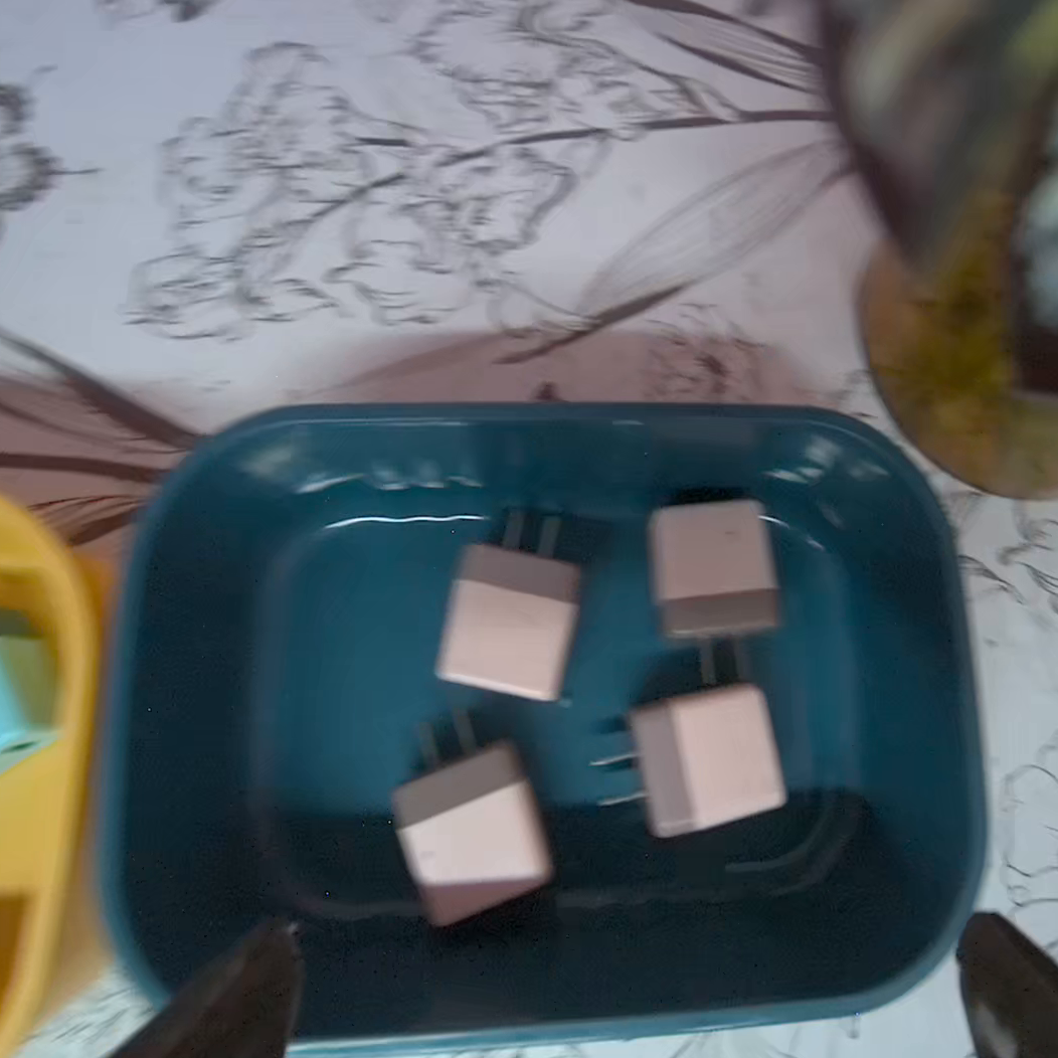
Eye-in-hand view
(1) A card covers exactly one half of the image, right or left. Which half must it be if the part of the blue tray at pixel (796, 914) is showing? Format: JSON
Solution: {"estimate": "left"}
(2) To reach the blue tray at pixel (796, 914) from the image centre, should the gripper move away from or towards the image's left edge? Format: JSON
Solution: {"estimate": "away from"}
